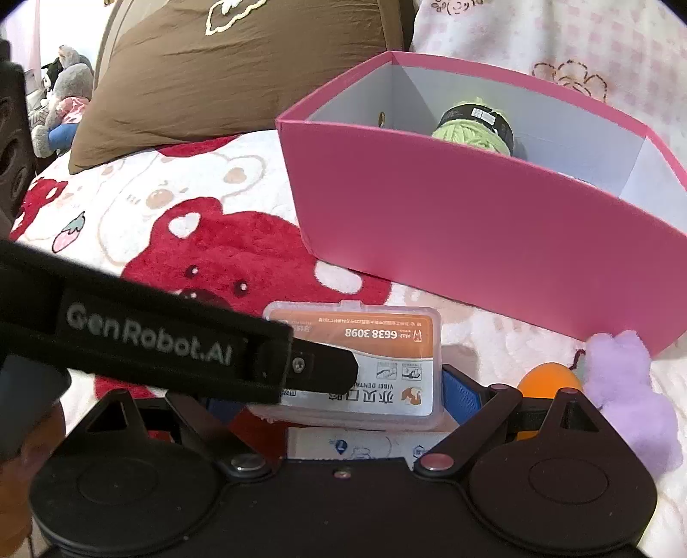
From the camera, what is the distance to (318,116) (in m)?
0.182

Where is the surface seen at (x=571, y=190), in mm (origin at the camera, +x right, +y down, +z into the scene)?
(98, -46, 106)

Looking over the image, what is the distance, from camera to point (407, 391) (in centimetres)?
11.8

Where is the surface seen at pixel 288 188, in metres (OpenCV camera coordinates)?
(-0.051, -0.103, 0.287)

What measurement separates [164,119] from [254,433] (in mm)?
452

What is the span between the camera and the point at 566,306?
0.157 m

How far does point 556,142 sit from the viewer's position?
24.0cm

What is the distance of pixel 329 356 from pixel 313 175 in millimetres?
107

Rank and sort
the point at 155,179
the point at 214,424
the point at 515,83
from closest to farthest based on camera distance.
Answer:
the point at 214,424 → the point at 515,83 → the point at 155,179

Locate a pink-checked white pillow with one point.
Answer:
(558, 38)

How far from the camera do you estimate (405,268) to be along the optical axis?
0.648 ft

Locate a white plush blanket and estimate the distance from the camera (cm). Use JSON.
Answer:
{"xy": [142, 206], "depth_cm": 31.0}

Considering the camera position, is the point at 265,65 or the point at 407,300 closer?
the point at 407,300

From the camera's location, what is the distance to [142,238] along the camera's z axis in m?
0.271

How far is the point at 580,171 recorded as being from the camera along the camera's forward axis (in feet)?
0.811

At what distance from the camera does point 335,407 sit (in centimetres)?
12.0

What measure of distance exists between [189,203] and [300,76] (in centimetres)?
19.9

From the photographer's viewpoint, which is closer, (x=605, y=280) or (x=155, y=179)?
(x=605, y=280)

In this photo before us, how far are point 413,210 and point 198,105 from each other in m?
0.373

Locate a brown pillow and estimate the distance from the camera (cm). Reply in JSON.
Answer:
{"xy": [223, 72], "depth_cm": 32.0}
